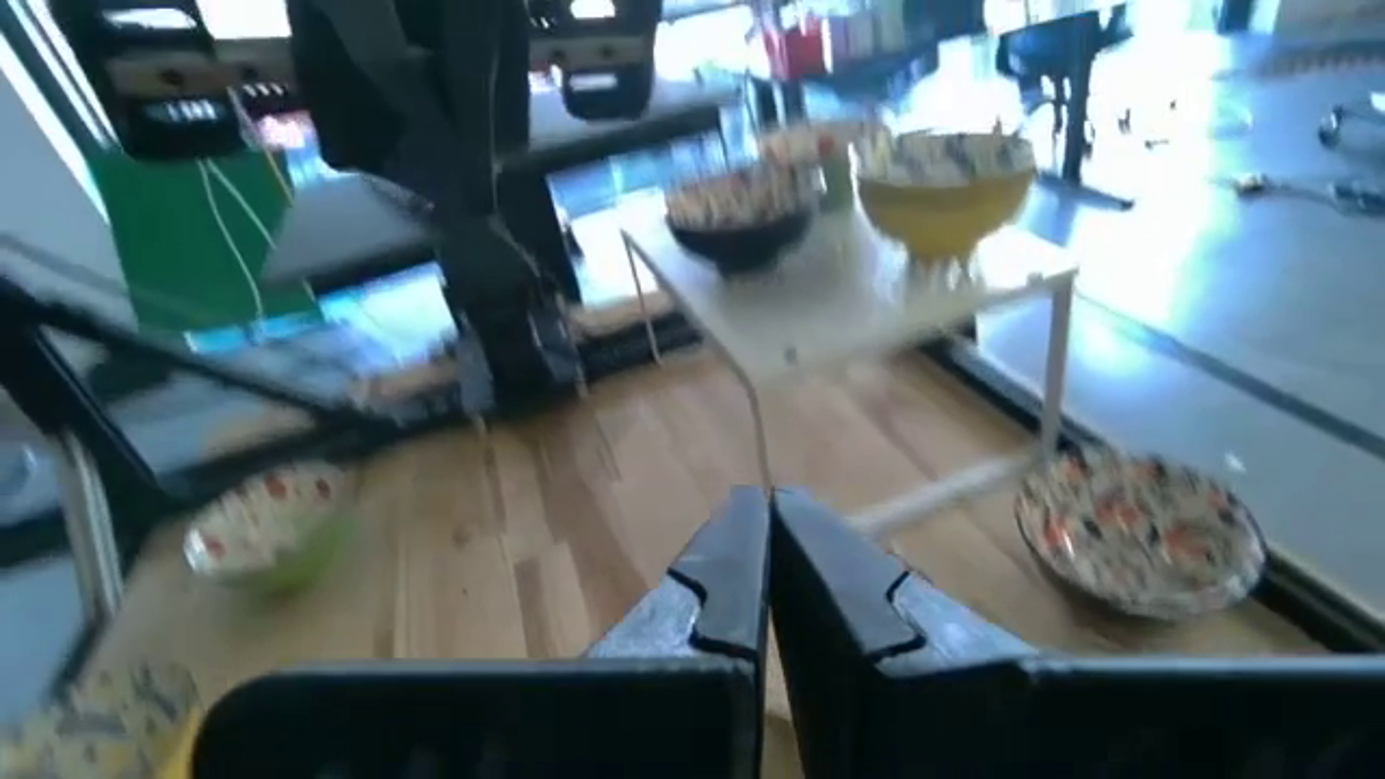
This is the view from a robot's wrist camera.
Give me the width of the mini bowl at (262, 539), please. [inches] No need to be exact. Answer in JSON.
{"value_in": 5}
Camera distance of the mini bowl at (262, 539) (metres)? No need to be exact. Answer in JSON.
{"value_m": 0.57}
